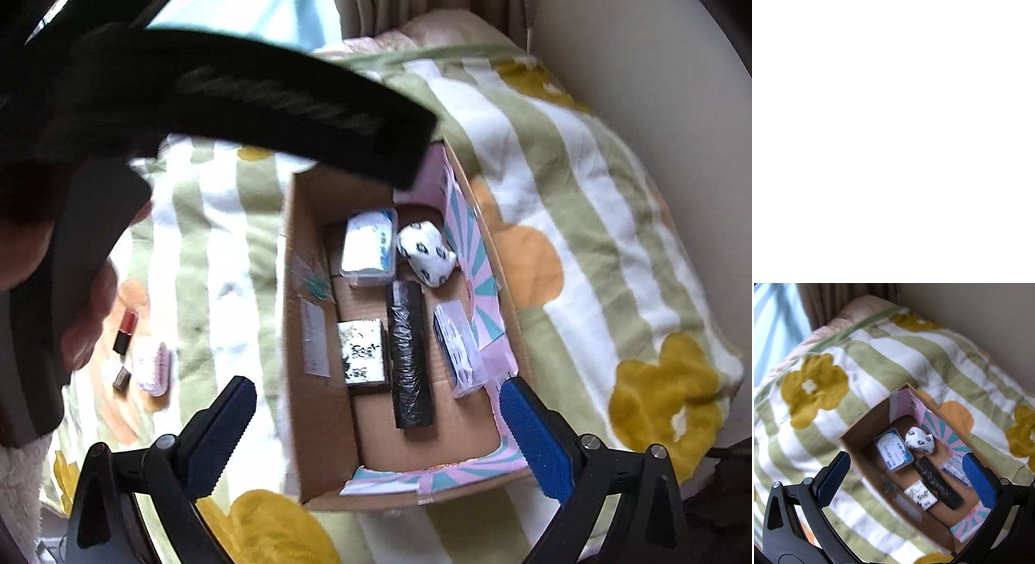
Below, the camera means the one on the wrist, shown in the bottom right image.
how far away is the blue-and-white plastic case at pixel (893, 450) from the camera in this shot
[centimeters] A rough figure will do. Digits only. 28
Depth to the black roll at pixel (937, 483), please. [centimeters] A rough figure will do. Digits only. 26
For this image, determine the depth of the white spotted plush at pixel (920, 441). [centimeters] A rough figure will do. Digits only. 27
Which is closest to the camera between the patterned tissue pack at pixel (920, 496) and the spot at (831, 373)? patterned tissue pack at pixel (920, 496)
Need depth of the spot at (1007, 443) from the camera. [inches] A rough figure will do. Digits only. 11
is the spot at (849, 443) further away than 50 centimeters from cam No.
